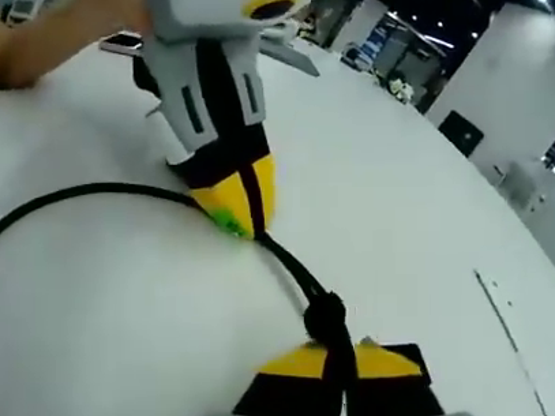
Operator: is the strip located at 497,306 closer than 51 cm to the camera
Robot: yep
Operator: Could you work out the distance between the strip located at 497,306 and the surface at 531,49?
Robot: around 310.0 cm
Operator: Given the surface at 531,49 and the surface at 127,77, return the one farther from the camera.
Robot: the surface at 531,49
